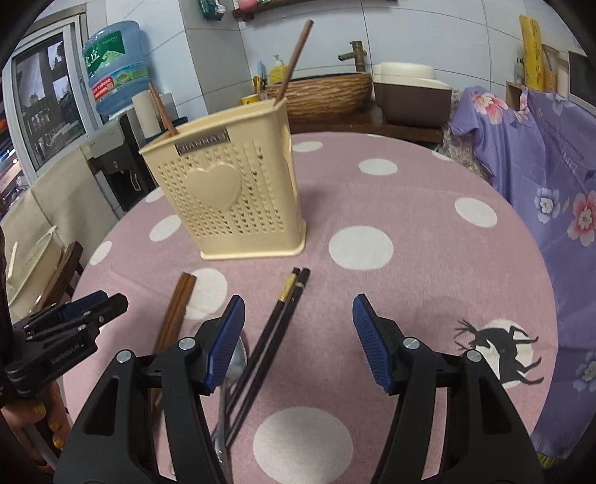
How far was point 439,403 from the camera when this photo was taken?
0.114 meters

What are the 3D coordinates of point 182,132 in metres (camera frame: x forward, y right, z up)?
(0.220, -0.135, 0.125)

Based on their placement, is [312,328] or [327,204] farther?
[327,204]

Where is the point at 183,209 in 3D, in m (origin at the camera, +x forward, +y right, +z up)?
(0.219, -0.122, 0.033)

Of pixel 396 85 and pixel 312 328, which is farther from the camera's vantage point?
pixel 396 85

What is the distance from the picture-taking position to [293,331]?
187mm

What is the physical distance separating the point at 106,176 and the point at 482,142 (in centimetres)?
137.4

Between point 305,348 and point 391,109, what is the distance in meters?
0.613

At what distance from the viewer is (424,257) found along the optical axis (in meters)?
0.218

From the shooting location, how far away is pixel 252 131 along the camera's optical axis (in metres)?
0.158

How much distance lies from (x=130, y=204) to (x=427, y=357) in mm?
1144

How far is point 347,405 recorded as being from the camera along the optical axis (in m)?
0.132

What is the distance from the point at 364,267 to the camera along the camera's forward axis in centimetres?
22.5

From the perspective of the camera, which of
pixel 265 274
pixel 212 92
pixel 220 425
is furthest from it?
pixel 212 92

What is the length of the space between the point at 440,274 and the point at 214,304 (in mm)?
233

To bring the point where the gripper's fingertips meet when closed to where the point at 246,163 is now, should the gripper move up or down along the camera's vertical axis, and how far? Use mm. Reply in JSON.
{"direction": "up", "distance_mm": 100}

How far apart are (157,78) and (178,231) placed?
2.703 feet

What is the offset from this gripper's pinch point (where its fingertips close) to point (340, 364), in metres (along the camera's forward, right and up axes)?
(0.029, 0.031, -0.060)

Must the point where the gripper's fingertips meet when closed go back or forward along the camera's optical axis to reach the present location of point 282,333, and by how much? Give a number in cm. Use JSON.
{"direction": "forward", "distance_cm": 5.6}

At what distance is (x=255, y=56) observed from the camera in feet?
2.766

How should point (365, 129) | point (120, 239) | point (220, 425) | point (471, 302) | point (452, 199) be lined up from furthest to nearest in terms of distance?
1. point (365, 129)
2. point (120, 239)
3. point (452, 199)
4. point (471, 302)
5. point (220, 425)

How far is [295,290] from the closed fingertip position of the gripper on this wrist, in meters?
0.084

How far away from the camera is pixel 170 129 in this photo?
0.676 ft

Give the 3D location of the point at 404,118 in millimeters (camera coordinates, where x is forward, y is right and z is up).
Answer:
(513, 288, 333)

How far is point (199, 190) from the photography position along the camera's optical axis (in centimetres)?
19.9

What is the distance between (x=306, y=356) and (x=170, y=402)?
0.450 feet
